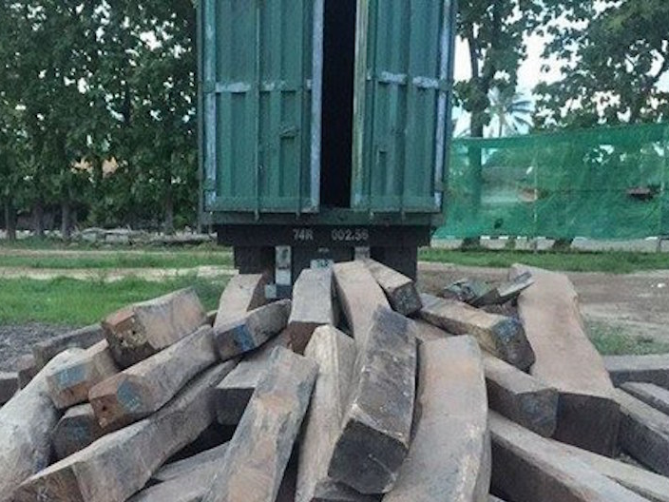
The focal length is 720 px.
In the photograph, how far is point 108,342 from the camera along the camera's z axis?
8.10 feet

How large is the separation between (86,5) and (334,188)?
10505 millimetres

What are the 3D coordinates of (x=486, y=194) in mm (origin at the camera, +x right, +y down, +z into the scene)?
(2997, -1124, 14597)

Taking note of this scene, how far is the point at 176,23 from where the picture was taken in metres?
14.0

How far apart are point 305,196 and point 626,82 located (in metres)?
13.4

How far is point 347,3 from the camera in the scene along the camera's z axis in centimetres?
652

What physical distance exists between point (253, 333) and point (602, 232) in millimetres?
11913

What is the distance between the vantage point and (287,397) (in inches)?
75.1

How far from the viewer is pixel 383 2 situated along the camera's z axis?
5315 millimetres

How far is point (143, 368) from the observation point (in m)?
2.14

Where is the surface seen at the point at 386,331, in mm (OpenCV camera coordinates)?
(156, 245, 2213)

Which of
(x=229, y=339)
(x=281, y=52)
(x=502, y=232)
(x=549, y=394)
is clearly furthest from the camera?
(x=502, y=232)

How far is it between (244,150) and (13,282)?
5.41 metres

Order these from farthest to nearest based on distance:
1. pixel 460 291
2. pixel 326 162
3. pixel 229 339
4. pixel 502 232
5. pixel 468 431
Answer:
1. pixel 502 232
2. pixel 326 162
3. pixel 460 291
4. pixel 229 339
5. pixel 468 431

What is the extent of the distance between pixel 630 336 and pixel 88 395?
5395 mm

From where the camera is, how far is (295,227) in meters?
5.65

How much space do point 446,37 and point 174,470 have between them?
14.6ft

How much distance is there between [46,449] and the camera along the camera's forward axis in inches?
87.1

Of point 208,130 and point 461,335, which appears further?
point 208,130

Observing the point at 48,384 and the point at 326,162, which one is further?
the point at 326,162

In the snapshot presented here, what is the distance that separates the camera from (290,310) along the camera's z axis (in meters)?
2.91

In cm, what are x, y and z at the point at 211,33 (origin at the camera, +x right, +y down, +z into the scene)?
(-91, -161, 528)

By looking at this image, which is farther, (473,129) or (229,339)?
(473,129)
